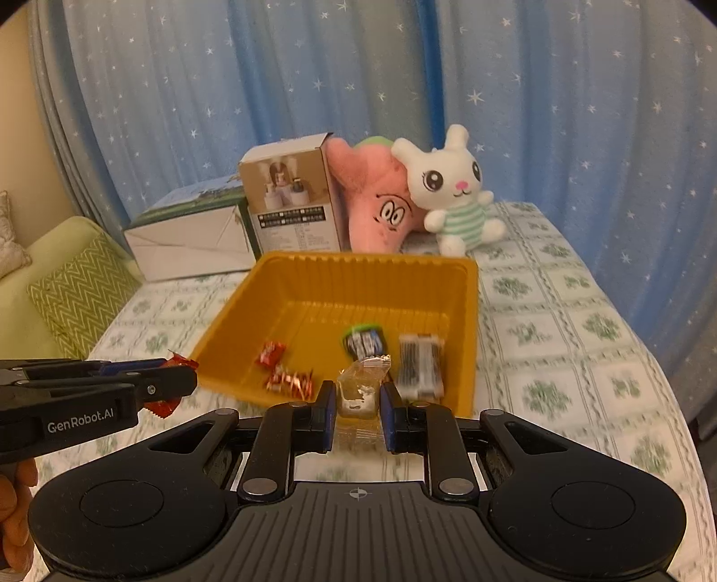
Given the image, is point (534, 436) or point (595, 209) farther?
point (595, 209)

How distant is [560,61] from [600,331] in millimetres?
520

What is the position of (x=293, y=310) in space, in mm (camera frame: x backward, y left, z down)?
(-433, 84, 2)

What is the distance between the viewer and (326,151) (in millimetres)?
440

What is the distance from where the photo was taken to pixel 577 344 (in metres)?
0.316

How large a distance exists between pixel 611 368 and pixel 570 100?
0.525 metres

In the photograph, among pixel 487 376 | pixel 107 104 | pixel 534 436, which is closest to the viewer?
pixel 534 436

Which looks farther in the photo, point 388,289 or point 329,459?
point 388,289

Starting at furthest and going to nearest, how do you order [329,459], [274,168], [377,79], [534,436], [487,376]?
[377,79] > [274,168] > [487,376] > [329,459] > [534,436]

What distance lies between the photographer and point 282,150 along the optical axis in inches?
17.46

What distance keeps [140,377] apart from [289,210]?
15.72 inches

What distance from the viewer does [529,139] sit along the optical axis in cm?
52.9

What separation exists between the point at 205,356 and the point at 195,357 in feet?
0.036

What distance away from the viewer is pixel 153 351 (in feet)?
1.359

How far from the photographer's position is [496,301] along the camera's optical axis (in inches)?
15.47

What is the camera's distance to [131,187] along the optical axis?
38.71 inches

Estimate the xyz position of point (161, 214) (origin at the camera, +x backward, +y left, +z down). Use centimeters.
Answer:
(-50.1, 34.5, -16.7)

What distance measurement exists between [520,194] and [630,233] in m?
0.295

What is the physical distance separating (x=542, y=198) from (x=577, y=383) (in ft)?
1.610

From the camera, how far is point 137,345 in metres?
0.429

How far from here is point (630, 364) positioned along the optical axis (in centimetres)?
27.8

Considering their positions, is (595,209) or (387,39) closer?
(387,39)

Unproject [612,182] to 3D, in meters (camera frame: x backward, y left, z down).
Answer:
(-0.523, -0.543, -0.270)
